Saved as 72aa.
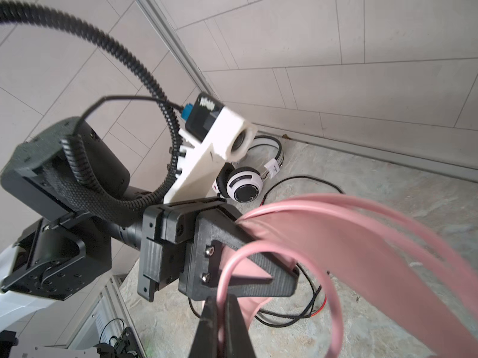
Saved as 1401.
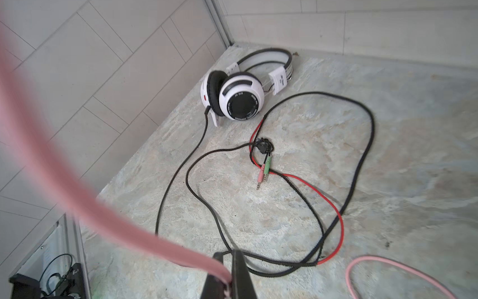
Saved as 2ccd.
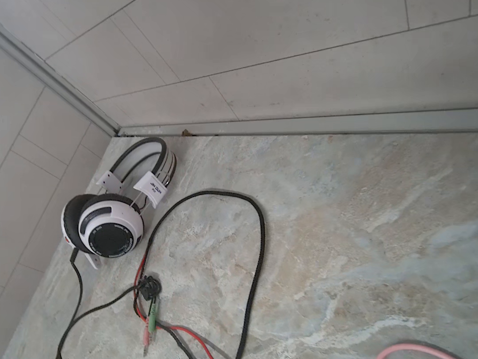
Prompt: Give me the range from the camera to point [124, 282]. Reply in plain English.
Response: The range from the camera to point [124, 282] is 0.438 m.

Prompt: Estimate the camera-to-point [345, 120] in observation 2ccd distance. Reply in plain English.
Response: The estimated depth of point [345, 120] in observation 2ccd from the camera is 0.388 m.

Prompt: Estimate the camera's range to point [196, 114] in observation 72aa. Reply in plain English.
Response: Point [196, 114] in observation 72aa appears at a camera distance of 0.155 m.

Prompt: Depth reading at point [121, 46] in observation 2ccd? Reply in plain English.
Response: Point [121, 46] in observation 2ccd sits 0.470 m from the camera.

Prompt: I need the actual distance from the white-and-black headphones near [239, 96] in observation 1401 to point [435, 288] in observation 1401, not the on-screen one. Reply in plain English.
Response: A string stretched from the white-and-black headphones near [239, 96] in observation 1401 to point [435, 288] in observation 1401 would measure 0.363 m.

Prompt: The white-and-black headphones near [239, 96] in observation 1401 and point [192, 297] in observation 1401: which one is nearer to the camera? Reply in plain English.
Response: Comparing how far the white-and-black headphones near [239, 96] in observation 1401 and point [192, 297] in observation 1401 are from the camera, the nearer is point [192, 297] in observation 1401.

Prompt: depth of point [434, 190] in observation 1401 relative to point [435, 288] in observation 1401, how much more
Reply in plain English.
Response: Seen from the camera, point [434, 190] in observation 1401 lies further off than point [435, 288] in observation 1401 by about 0.044 m.

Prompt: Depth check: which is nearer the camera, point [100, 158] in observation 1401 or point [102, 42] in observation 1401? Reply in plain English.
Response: Weighing point [100, 158] in observation 1401 against point [102, 42] in observation 1401 for camera distance, the nearer is point [102, 42] in observation 1401.

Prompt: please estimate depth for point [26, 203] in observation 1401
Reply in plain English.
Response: The camera sees point [26, 203] in observation 1401 at a depth of 0.490 m.

